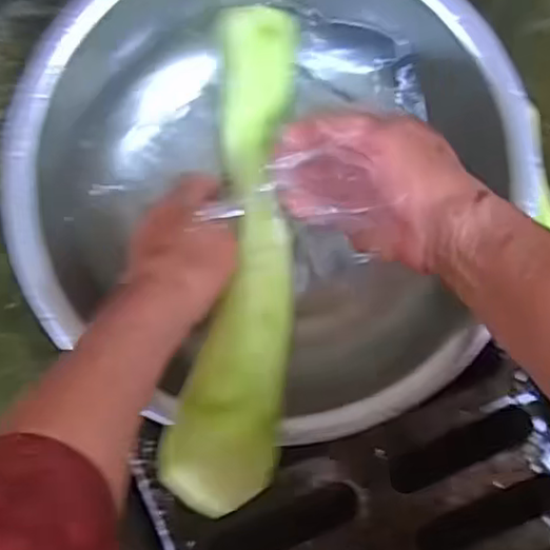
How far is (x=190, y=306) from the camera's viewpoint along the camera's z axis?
0.380m

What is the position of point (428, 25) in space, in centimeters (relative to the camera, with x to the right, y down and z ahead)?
(9.9, -16.2, 45.2)

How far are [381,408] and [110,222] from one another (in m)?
0.215

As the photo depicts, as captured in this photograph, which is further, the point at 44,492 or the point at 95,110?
the point at 95,110

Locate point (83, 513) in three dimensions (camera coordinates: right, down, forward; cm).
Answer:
(-7.4, 9.2, 27.5)

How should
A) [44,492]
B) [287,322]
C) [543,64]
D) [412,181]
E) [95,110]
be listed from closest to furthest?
[44,492]
[412,181]
[287,322]
[95,110]
[543,64]

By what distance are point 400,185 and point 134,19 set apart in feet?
0.727

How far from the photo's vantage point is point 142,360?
1.128 ft

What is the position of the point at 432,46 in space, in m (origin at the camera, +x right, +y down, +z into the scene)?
(0.104, -0.150, 0.459)

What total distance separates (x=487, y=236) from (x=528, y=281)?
0.120 feet

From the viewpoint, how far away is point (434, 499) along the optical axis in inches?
20.10

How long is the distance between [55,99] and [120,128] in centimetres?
5.9

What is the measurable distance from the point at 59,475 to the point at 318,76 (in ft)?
1.101

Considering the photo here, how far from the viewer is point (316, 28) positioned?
19.52 inches

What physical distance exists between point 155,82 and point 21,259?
0.160 metres

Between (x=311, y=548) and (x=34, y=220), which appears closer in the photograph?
(x=34, y=220)

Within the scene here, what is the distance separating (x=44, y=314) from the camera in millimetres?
416

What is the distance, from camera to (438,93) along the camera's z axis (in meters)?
0.479

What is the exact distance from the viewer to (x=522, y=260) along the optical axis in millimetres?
343

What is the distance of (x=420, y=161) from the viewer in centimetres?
38.0

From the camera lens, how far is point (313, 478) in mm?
507

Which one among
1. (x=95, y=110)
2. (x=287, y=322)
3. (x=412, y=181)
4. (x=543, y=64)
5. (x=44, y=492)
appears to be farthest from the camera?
(x=543, y=64)

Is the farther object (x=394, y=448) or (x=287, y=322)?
(x=394, y=448)
